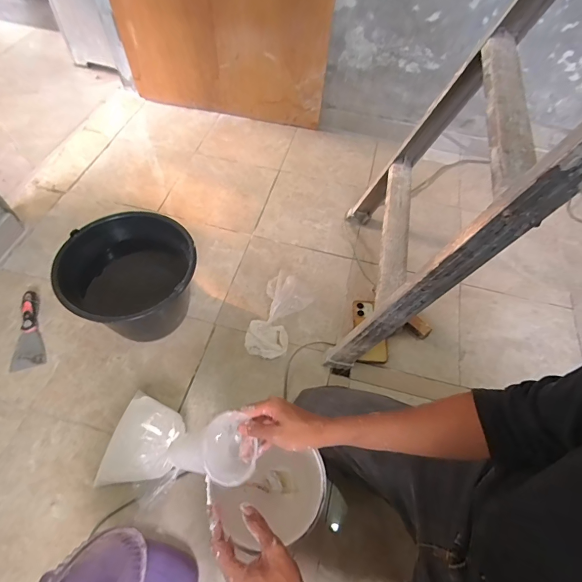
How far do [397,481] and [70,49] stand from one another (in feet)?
6.433

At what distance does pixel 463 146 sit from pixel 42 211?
4.436ft

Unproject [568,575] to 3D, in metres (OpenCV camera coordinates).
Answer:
(0.207, 0.213, 0.272)

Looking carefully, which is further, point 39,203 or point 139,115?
point 139,115

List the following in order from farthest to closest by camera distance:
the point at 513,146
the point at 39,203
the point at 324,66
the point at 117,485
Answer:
the point at 324,66 > the point at 39,203 > the point at 117,485 > the point at 513,146

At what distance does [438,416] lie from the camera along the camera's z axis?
0.451 metres

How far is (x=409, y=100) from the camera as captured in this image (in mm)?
1187

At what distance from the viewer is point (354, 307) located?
923 mm

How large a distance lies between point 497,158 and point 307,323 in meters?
0.540

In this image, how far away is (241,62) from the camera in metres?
1.178

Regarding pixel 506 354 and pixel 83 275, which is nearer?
pixel 83 275

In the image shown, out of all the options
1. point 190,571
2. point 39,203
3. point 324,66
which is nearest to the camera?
point 190,571

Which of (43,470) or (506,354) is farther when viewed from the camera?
(506,354)

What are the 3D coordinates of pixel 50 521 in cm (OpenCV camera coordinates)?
(-42.7, 41.0, 64.8)

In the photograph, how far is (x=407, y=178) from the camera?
85.8 centimetres

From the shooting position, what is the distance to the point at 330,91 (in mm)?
1219

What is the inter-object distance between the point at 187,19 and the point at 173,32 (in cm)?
6.6

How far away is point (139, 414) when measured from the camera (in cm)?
69.7

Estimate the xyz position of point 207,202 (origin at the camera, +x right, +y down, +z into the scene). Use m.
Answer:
(-0.251, -0.266, 1.098)

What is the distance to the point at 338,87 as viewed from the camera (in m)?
1.206

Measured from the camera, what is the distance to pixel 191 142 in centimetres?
128.1

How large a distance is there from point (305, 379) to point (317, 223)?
47.1 cm

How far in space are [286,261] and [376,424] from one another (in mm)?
599
